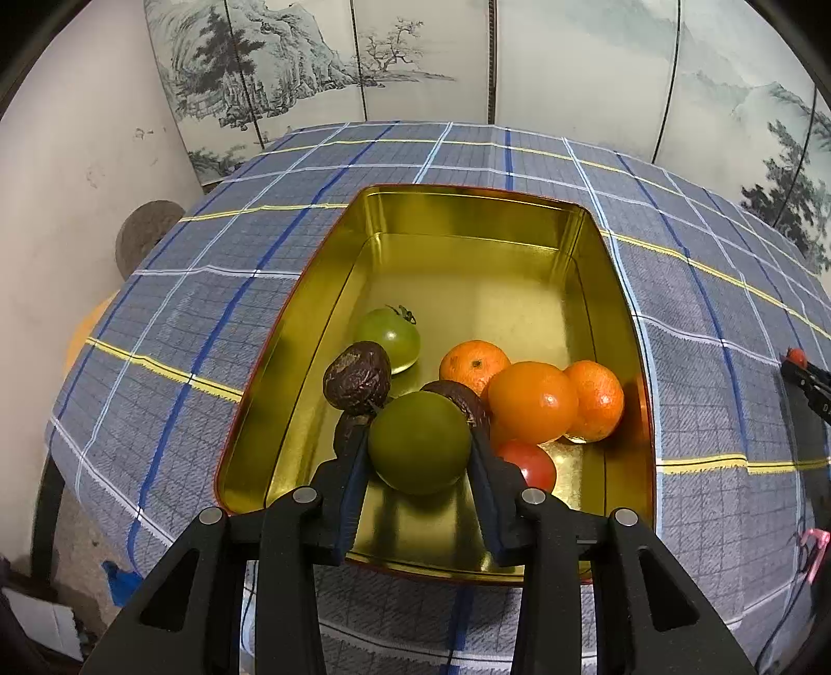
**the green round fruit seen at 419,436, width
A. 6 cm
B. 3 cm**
B

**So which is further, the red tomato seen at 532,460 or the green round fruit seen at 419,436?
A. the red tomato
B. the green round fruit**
A

